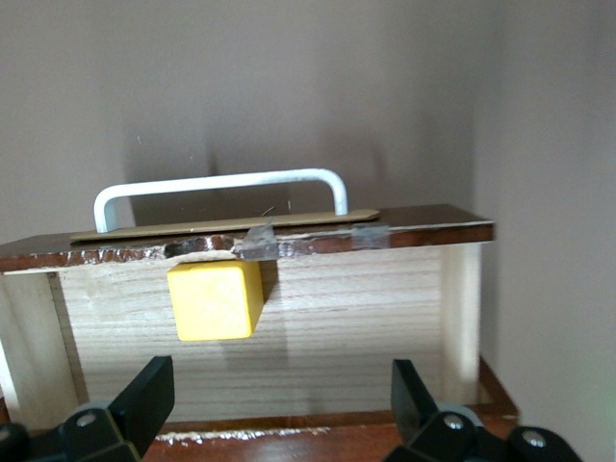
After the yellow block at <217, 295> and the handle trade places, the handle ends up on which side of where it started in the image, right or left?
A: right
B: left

A

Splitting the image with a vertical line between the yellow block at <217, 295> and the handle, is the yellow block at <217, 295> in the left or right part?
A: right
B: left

A

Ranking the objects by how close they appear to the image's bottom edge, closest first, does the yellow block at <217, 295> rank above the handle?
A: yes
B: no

A

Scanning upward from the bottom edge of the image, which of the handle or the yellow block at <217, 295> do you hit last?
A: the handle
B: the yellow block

A

